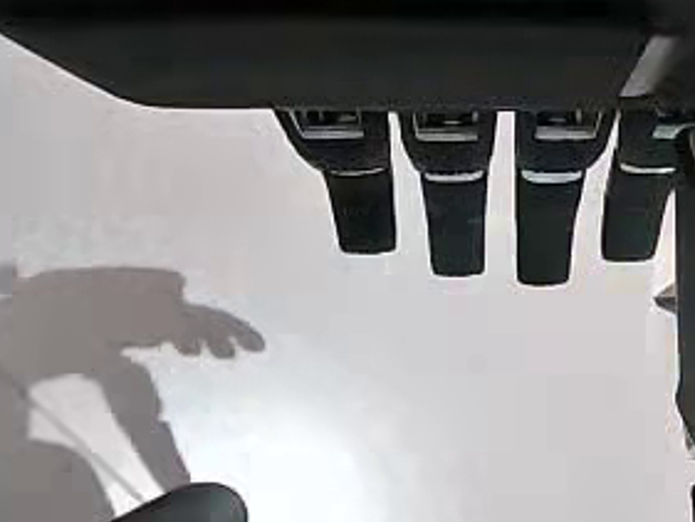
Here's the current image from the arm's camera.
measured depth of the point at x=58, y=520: 56.6cm
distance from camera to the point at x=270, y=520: 59.3cm
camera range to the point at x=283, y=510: 59.7cm
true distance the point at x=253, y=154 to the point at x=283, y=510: 25.8cm
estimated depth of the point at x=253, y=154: 58.7cm
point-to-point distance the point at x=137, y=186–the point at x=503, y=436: 32.9cm
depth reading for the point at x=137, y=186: 57.1cm
